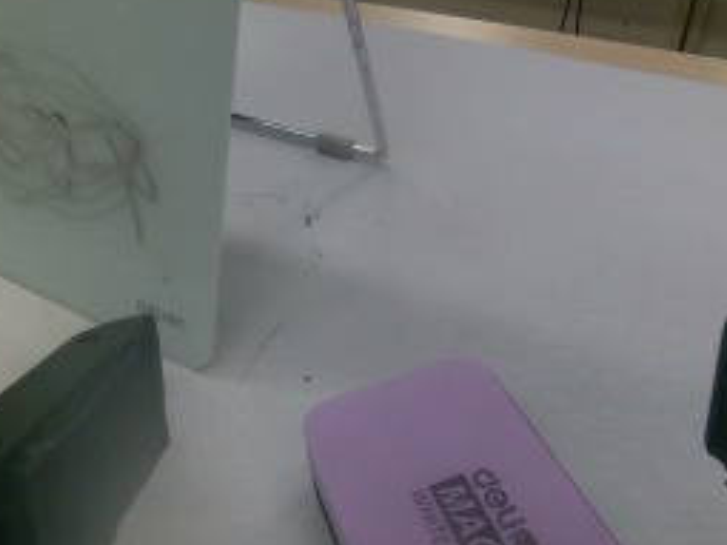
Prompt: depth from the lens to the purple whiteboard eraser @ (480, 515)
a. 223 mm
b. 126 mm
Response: b

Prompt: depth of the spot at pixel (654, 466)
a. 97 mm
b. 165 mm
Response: b

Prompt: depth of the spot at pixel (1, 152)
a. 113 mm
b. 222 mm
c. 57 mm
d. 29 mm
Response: b

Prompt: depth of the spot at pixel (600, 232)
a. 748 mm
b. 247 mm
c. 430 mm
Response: b

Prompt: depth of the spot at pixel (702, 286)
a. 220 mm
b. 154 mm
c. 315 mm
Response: a

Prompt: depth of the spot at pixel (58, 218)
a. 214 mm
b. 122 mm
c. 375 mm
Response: a

